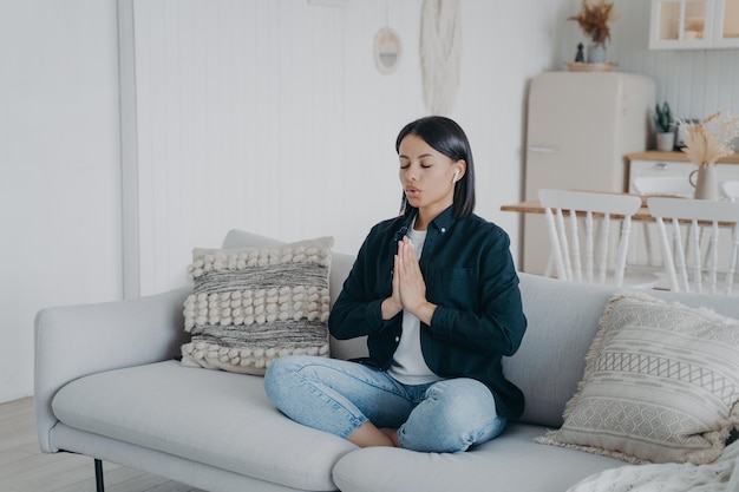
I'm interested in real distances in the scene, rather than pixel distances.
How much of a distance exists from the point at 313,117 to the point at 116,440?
2646 millimetres

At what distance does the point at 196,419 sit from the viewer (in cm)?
236

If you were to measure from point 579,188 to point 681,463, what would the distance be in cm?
462

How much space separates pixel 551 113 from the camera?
6.50 m

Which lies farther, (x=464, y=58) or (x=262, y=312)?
(x=464, y=58)

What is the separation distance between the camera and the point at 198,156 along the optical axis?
430cm

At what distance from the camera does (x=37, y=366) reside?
2.68 meters

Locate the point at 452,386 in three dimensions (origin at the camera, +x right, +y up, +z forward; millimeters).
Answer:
(188, -317, 2209)

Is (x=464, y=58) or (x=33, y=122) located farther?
(x=464, y=58)

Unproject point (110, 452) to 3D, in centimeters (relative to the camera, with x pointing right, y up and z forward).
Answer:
(-68, -54, 255)

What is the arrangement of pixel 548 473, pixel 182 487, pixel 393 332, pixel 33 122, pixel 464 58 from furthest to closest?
pixel 464 58
pixel 33 122
pixel 182 487
pixel 393 332
pixel 548 473

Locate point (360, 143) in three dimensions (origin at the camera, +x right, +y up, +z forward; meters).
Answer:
(-0.05, 0.55, 5.25)

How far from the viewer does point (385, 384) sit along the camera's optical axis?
2414 mm

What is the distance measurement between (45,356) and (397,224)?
1026 millimetres

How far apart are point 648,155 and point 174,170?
3428 millimetres

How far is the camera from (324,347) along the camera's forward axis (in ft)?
9.03

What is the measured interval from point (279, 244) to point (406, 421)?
2.98ft

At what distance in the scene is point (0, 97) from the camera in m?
3.67

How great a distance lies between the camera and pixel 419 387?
7.86 ft

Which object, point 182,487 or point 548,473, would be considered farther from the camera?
point 182,487

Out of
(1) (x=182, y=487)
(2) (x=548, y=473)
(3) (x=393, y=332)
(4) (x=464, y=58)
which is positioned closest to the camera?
(2) (x=548, y=473)

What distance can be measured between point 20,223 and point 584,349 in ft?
7.80

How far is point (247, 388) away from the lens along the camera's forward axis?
260 centimetres
